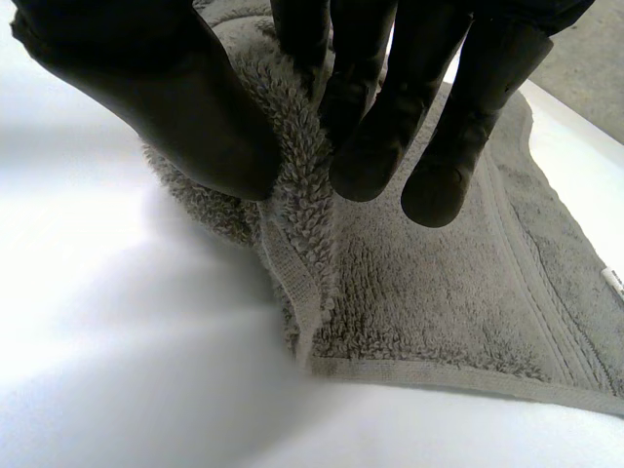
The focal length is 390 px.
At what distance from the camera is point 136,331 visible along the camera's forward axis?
0.231 meters

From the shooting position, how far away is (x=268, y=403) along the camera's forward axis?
0.224 meters

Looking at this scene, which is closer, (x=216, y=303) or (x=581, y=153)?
(x=216, y=303)

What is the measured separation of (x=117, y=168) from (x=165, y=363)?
0.162 m

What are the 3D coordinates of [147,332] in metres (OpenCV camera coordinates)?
(-0.098, 0.062, 0.232)

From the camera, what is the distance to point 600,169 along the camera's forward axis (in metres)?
0.505

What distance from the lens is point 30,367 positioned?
0.211m

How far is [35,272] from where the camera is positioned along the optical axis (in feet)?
0.792

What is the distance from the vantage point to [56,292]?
0.775 ft

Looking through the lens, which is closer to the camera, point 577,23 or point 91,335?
point 91,335

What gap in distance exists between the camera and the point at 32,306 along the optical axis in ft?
0.753

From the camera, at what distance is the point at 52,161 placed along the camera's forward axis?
0.956 feet

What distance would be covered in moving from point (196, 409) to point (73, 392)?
0.221 feet

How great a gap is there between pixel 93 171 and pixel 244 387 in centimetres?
20.1

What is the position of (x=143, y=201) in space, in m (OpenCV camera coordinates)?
(-0.124, -0.022, 0.288)

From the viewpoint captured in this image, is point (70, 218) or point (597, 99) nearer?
point (70, 218)

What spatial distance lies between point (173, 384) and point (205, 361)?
0.070 ft

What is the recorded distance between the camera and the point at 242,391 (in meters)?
0.225

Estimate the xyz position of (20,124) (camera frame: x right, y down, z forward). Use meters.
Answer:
(-0.231, -0.086, 0.306)

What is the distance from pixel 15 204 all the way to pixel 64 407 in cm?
14.9

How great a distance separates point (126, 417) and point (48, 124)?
0.245m
